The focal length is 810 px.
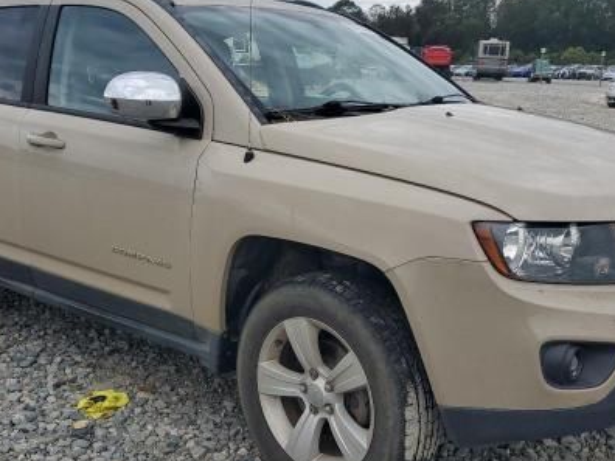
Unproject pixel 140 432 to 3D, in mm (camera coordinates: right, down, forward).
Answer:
(-708, 857, 3451)

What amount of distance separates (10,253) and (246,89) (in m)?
1.64

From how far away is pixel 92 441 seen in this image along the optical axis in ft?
11.1

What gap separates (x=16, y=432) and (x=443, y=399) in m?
1.93

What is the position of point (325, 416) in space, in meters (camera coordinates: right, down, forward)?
(0.06, 0.65, 2.84)

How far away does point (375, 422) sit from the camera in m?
2.64

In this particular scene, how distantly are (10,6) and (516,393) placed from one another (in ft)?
10.3

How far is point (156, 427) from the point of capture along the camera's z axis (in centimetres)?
349

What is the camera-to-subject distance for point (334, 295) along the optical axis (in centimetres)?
268

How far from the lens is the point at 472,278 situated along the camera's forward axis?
2387 mm

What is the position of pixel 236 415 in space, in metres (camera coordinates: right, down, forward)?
(-0.31, 0.82, 3.62)

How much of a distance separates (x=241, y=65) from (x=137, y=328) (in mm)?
1172

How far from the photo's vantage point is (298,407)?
300 cm

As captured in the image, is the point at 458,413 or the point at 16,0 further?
the point at 16,0

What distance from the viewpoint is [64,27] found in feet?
12.3

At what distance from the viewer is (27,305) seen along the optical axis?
5.01m

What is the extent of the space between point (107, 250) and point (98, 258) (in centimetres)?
8

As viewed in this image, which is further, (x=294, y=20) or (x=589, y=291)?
(x=294, y=20)

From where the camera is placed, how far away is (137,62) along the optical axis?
3422mm

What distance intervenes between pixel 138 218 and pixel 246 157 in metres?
0.59

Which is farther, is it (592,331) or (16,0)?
(16,0)

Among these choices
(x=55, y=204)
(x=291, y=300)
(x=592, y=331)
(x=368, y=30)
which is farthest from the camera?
(x=368, y=30)

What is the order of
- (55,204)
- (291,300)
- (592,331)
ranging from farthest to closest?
(55,204) > (291,300) > (592,331)
